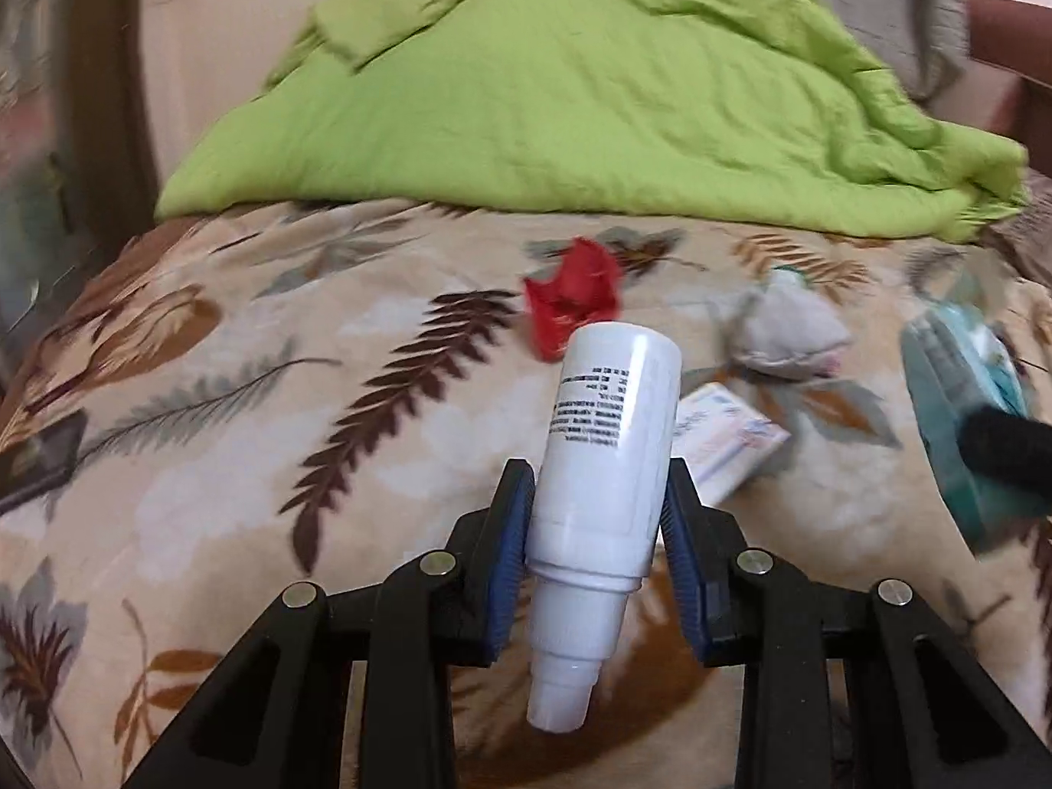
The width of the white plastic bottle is 0.028 m.
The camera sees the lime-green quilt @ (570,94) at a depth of 0.493 m.
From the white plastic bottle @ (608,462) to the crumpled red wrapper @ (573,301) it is 0.201 m.
